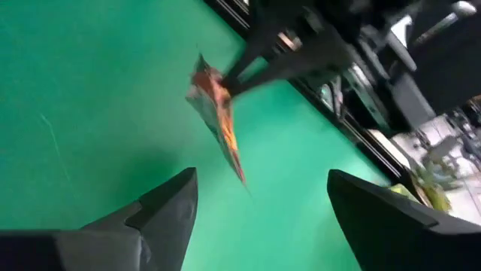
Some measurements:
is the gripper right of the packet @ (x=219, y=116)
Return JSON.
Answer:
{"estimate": true}
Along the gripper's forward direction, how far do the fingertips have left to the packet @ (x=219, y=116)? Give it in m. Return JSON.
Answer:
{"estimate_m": 0.033}
